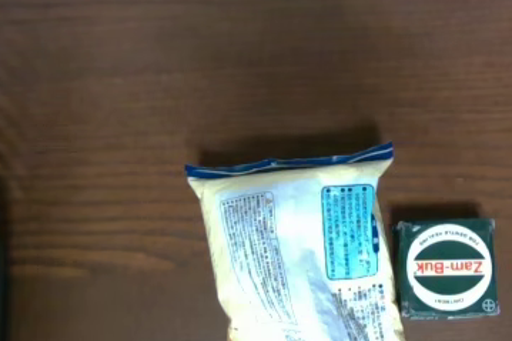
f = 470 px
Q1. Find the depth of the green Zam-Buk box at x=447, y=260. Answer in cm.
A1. About 29.8 cm

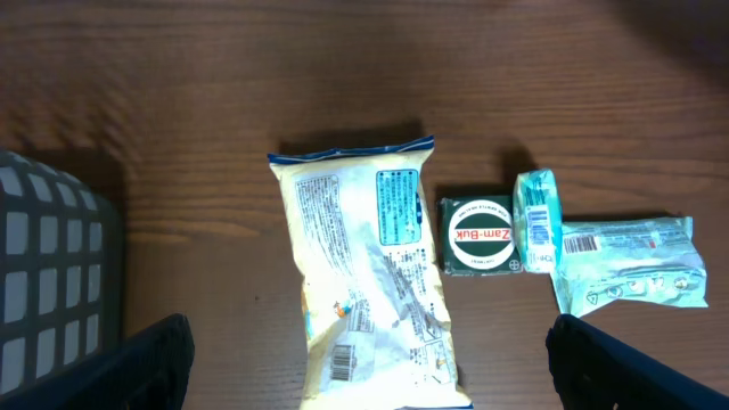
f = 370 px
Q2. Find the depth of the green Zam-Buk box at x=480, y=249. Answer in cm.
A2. About 29.6 cm

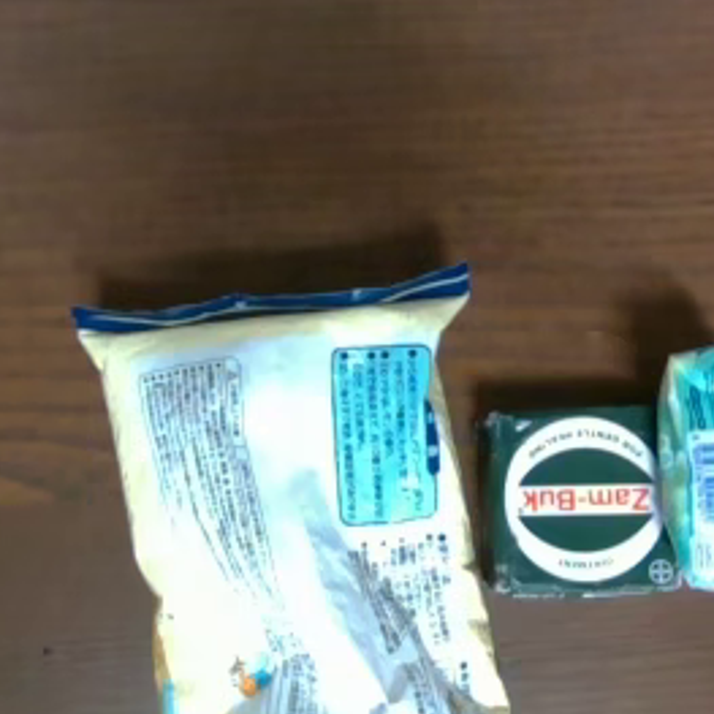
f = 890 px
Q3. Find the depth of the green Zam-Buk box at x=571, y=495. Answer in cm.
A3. About 29.7 cm

